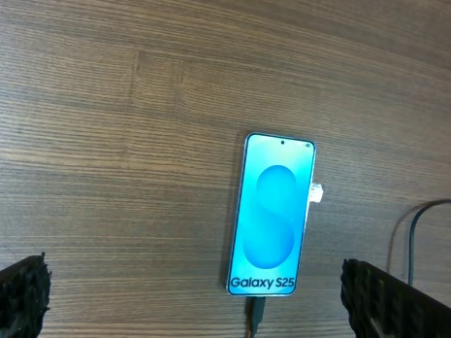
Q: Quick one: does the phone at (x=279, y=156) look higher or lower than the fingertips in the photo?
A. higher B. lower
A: A
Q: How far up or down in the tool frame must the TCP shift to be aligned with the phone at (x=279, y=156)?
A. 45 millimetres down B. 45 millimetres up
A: A
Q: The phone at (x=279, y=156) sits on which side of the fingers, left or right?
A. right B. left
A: A
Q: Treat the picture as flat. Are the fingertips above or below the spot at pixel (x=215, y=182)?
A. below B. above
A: A
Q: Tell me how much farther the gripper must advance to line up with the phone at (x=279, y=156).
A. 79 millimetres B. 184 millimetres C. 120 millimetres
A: B
